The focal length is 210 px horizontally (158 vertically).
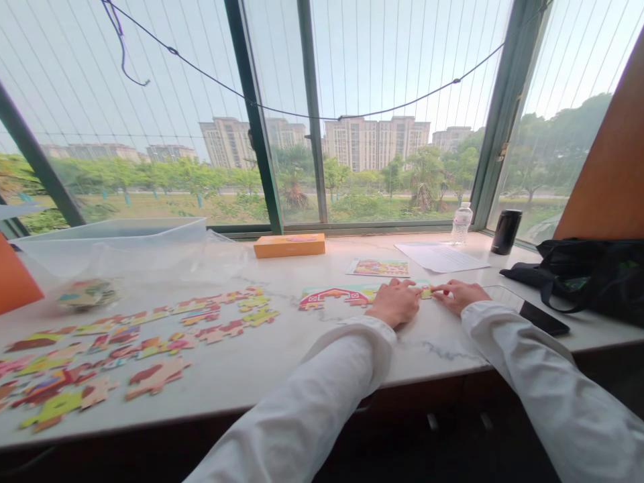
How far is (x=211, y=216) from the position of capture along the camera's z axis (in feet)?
19.08

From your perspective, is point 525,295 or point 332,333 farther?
point 525,295

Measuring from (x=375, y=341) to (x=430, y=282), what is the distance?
29.3 centimetres

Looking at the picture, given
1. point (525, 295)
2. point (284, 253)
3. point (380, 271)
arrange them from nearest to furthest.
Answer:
point (525, 295) → point (380, 271) → point (284, 253)

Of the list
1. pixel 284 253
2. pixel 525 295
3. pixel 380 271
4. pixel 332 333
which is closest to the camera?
pixel 332 333

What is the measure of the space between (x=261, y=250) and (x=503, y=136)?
1.11 meters

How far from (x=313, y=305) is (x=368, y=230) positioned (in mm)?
654

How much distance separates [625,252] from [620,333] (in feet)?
0.67

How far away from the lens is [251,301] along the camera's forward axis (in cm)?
51.3

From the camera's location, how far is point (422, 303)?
0.44 meters

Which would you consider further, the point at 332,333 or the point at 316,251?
the point at 316,251

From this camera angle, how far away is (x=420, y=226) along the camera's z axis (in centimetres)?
102.5

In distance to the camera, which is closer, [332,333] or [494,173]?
[332,333]

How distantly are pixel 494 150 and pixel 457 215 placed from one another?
17.28 inches

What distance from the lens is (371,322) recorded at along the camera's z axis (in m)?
0.31

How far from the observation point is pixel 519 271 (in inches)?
17.71

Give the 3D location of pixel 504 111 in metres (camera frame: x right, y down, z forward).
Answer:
(0.709, -0.685, 0.683)

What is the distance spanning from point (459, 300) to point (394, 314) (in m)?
0.14

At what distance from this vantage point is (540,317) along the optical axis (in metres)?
0.33

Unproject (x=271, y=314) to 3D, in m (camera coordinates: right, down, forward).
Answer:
(-0.093, 0.190, 0.459)

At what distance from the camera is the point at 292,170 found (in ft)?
23.72

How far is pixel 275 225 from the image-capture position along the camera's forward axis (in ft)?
3.12

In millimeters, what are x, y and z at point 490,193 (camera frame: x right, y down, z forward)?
(793, -304, 849)
